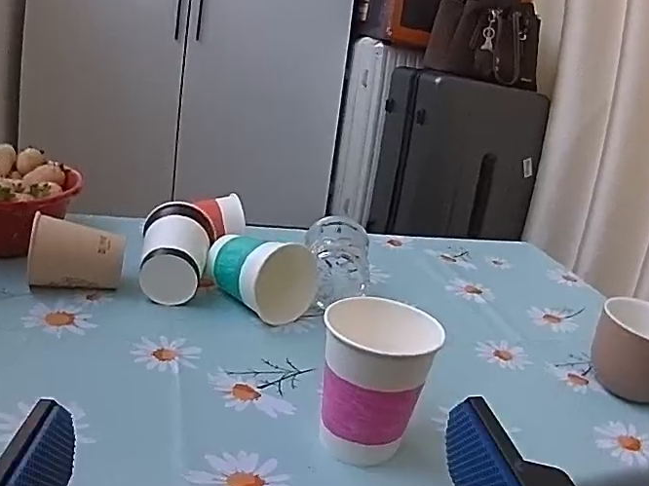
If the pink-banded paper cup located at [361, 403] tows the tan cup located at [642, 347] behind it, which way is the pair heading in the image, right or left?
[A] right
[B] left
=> [B] left
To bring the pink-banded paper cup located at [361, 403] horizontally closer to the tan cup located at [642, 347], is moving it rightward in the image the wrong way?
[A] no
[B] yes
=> [A] no
